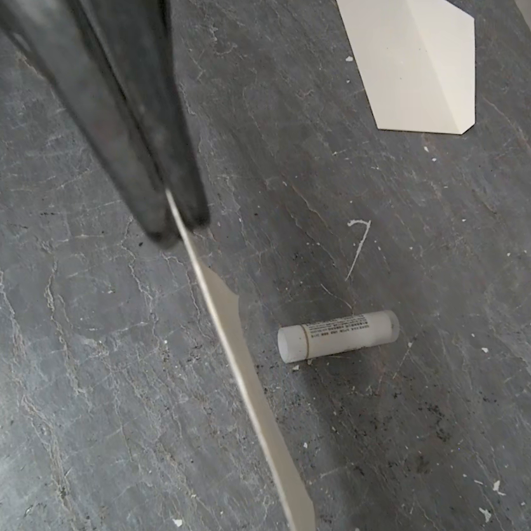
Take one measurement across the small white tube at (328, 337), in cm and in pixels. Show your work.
Real size ≈ 10.0 cm
Edge pixels: (278, 346), (399, 326)
Size in pixels = √((399 − 278)² + (346 − 326)²) = 123 px
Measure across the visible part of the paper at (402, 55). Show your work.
Real size ≈ 13.8 cm
Edge pixels: (354, 55), (474, 55)
Size in pixels = 474 − 354 = 120 px
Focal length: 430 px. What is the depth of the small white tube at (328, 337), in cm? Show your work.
Distance from the camera = focal length × real size ÷ size in pixels = 430 × 10.0 ÷ 123 = 35.0 cm
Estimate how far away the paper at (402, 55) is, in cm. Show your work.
Distance from the camera = focal length × real size ÷ size in pixels = 430 × 13.8 ÷ 120 = 49.5 cm
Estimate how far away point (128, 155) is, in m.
0.07
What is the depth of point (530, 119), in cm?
54.6
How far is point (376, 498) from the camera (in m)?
0.32
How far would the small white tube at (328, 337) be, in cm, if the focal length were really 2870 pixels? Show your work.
Distance from the camera = focal length × real size ÷ size in pixels = 2870 × 10.0 ÷ 123 = 233.3 cm
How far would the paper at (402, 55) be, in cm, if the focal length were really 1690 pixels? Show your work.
Distance from the camera = focal length × real size ÷ size in pixels = 1690 × 13.8 ÷ 120 = 194.3 cm
